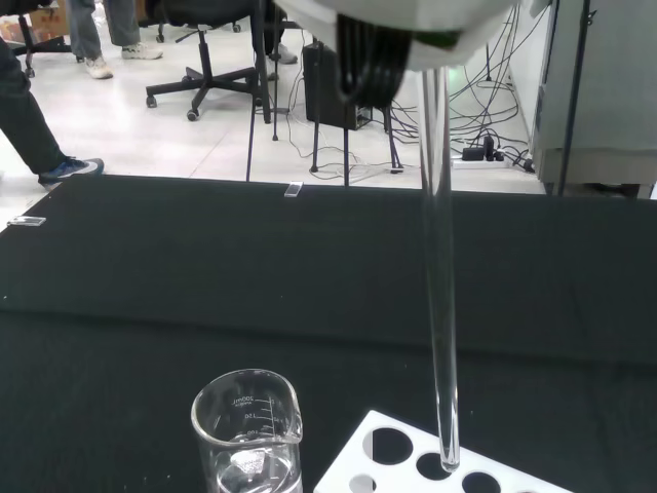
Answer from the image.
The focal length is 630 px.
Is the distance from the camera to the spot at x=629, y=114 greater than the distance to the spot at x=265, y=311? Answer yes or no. Yes
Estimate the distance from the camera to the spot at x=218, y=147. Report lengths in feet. 9.5 ft
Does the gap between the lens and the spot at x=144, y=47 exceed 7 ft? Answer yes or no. Yes
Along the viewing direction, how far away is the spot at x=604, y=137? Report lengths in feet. 7.4 ft
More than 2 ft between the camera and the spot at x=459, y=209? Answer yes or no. Yes
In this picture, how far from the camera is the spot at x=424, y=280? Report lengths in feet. 2.2 ft
